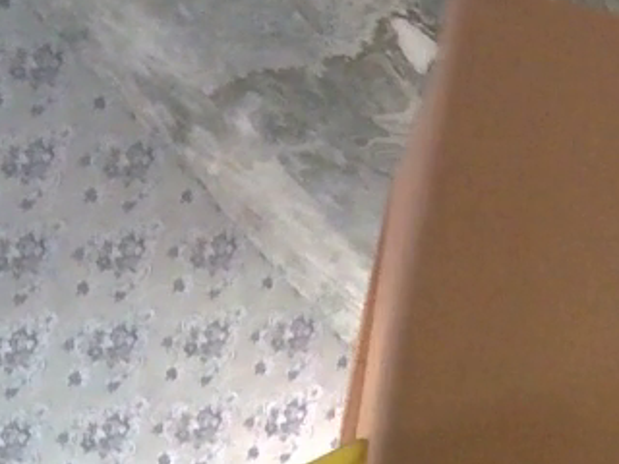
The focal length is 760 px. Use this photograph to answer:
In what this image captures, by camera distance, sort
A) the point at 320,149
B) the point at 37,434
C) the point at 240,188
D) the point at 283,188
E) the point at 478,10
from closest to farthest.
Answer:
the point at 478,10 → the point at 320,149 → the point at 283,188 → the point at 240,188 → the point at 37,434

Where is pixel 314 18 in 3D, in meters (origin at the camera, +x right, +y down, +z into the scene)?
(0.002, -0.070, 0.259)

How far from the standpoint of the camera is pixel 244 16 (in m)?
0.311

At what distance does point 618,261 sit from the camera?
0.074 metres

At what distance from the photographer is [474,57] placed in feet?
0.253

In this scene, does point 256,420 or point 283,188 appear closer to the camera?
point 283,188

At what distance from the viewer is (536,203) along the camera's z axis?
7.5 centimetres

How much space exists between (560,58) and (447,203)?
0.061ft

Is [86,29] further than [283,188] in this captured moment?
Yes

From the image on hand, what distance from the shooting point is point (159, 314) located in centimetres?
75.4

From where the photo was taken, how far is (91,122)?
0.749m

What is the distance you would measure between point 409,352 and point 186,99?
1.436 ft

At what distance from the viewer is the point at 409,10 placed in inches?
8.13

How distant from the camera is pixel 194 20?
363mm

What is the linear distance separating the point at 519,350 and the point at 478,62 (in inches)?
1.17

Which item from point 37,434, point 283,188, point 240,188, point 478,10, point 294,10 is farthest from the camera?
point 37,434

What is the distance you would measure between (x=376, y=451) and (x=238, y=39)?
0.907 feet

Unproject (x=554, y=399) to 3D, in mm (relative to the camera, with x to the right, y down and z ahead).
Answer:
(25, 17, 75)

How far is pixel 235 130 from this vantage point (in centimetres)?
46.2

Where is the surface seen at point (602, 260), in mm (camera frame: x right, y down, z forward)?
(30, 3, 74)

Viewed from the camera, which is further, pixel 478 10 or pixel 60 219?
pixel 60 219

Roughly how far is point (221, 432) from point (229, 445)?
1.6cm
